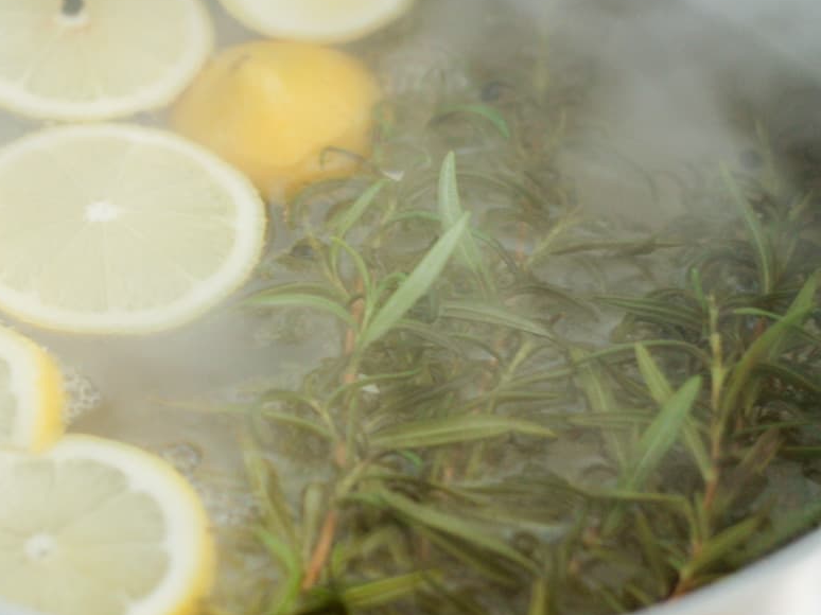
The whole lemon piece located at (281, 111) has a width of 41mm.
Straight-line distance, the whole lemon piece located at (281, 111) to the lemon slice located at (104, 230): 47mm.
